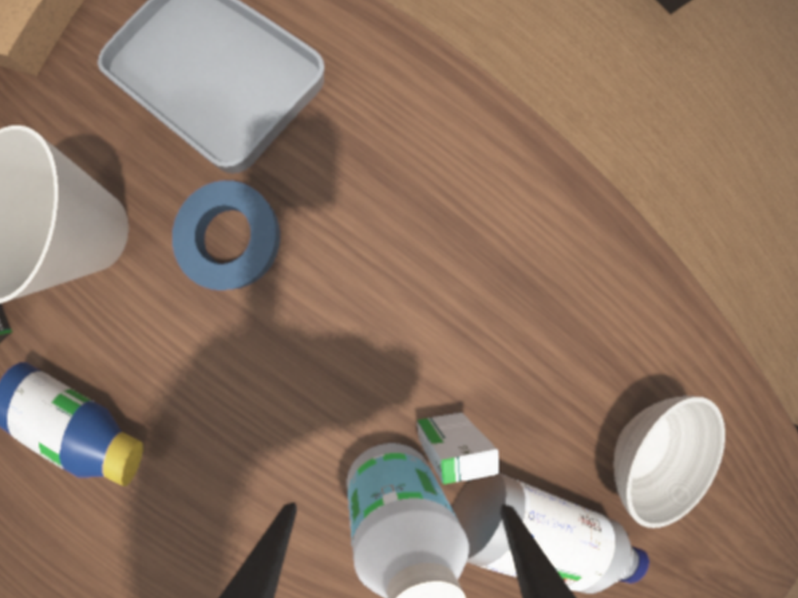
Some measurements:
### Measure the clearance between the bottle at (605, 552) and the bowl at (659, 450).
0.5 inches

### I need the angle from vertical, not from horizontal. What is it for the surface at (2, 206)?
9°

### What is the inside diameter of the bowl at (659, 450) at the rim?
3.6 inches

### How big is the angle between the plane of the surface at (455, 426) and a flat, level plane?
90°

